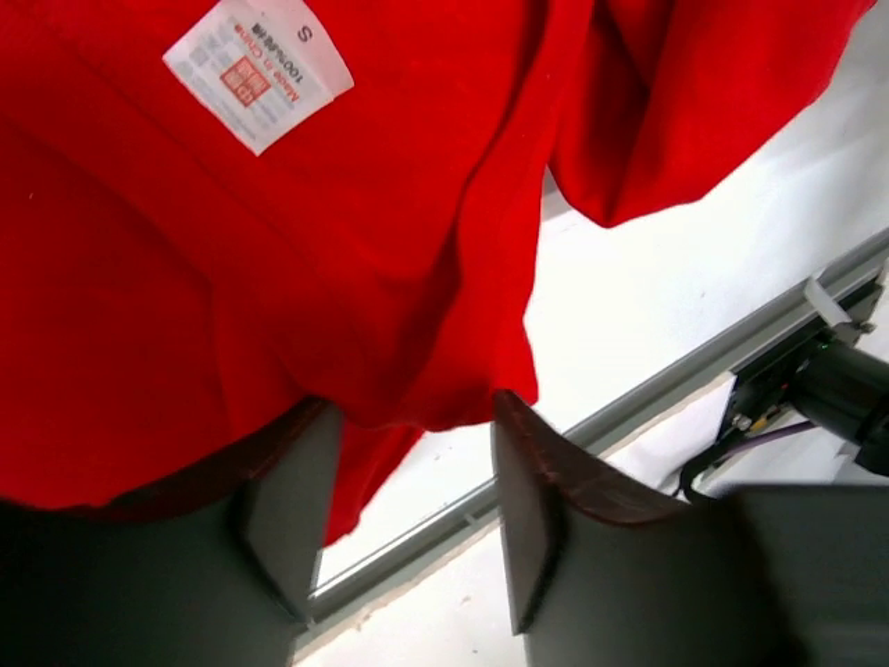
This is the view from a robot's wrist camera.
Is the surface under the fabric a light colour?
Yes, the fabric is lying on a white surface.

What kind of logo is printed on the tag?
It has a small red square logo with white characters inside it.

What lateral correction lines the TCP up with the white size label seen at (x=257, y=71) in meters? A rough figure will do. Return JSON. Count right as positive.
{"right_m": -0.03}

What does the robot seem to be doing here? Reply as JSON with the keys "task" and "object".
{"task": "handling or picking up cloth", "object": "red garment"}

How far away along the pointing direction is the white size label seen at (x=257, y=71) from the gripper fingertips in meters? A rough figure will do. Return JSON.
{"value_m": 0.03}

